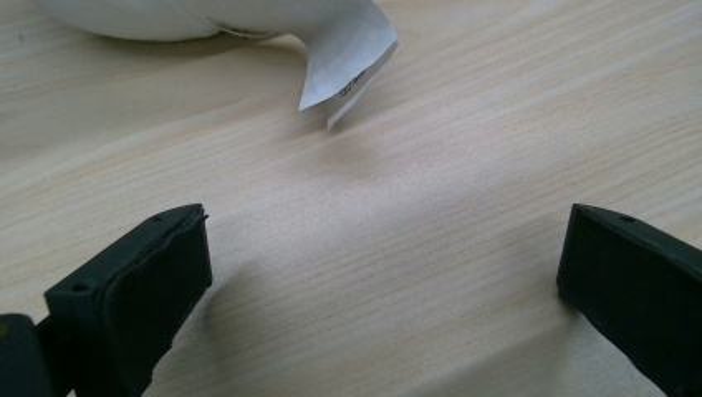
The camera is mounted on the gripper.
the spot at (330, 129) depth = 12.3 centimeters
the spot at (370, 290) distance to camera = 9.9 centimeters
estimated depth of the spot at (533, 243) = 10.2 centimeters
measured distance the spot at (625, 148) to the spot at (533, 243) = 4.8 centimeters
